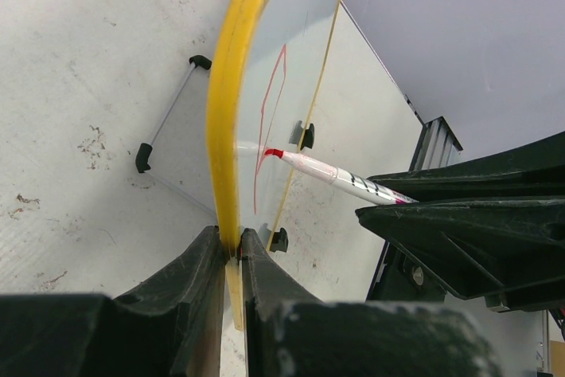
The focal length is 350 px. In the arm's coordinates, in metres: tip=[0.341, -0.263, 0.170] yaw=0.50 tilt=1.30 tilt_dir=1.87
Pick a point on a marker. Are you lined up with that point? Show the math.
Marker: at (351, 183)
Spot straight below the gripper: (118, 270)
Gap right in the image ≈ 0.052 m
Gap up in the image ≈ 0.029 m
Image right, in the arm's axes = (cos(yaw), sin(yaw)) = (cos(0.50), sin(0.50)) = (0.878, 0.479)
Image up, in the arm's axes = (-sin(yaw), cos(yaw)) = (-0.479, 0.878)
Move = gap right × image right + gap up × image up = 0.052 × (0.878, 0.479) + 0.029 × (-0.479, 0.878) = (0.032, 0.050) m
Goal = tip + move = (0.341, -0.263) + (0.032, 0.050) = (0.373, -0.213) m
Distance to move = √(0.032² + 0.050²) = 0.059 m
Lined up (within 0.02 m)? 0.059 ≥ 0.02, so no
